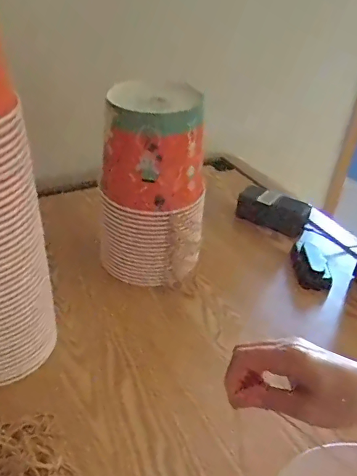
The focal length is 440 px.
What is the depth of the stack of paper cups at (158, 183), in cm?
65.9
